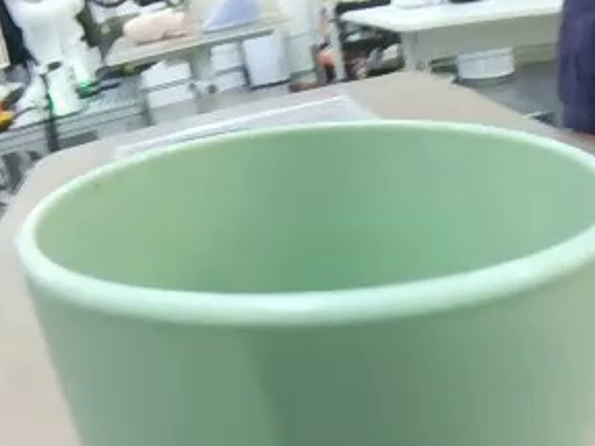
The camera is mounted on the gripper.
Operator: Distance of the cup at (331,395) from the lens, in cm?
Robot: Around 6 cm.
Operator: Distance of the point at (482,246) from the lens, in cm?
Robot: Around 12 cm.
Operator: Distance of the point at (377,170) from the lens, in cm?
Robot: Around 13 cm.
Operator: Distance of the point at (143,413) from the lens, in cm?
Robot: Around 7 cm.
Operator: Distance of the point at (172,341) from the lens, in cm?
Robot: Around 6 cm.
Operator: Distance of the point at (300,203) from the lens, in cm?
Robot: Around 13 cm.
